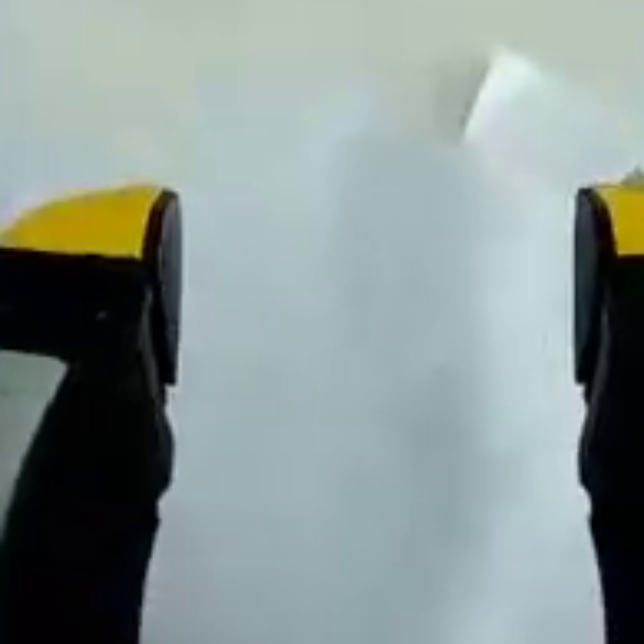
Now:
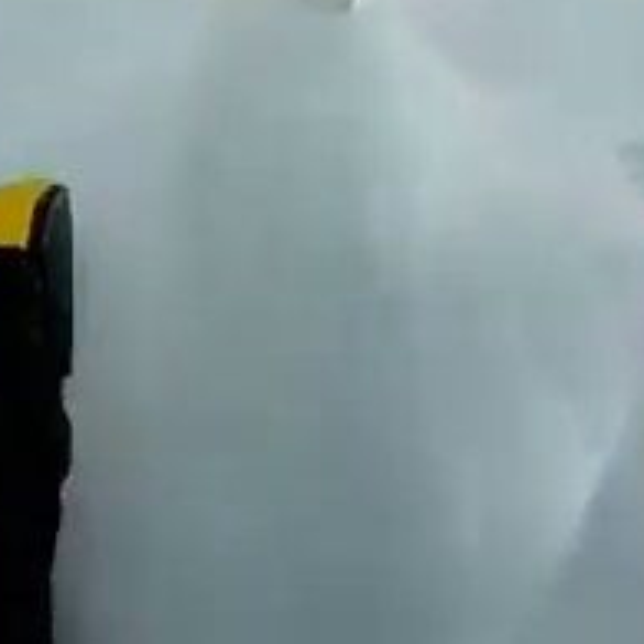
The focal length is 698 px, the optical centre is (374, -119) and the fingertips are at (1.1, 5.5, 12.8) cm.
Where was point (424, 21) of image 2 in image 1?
[525, 154]
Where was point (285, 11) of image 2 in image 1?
[402, 138]
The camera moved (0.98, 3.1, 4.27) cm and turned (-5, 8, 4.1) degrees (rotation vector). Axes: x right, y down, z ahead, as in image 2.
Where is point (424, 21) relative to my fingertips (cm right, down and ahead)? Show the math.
Match in image 1: (525, 154)
Lens distortion: too large to triangulate
Depth ≈ 19.4 cm
Right of the camera = (x - centre x) * depth / focal length = (424 - 374) * 19.4 / 698 = 1.4 cm
Down from the camera = (y - centre y) * depth / focal length = (21 - (-119)) * 19.4 / 698 = 3.9 cm
From the fingertips = (right, down, depth) - fingertips = (1.4, 3.9, 19.4) - (1.1, 5.5, 12.8) = (0.3, -1.6, 6.6) cm
Between the fingers? no
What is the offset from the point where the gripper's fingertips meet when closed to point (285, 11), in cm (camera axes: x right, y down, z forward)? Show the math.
Match in image 1: (402, 138)
Lens distortion: too large to triangulate
Depth ≈ 19.6 cm
Right of the camera = (x - centre x) * depth / focal length = (285 - 374) * 19.6 / 698 = -2.5 cm
Down from the camera = (y - centre y) * depth / focal length = (11 - (-119)) * 19.6 / 698 = 3.7 cm
From the fingertips = (right, down, depth) - fingertips = (-2.5, 3.7, 19.6) - (1.1, 5.5, 12.8) = (-3.6, -1.8, 6.8) cm
Between the fingers? no
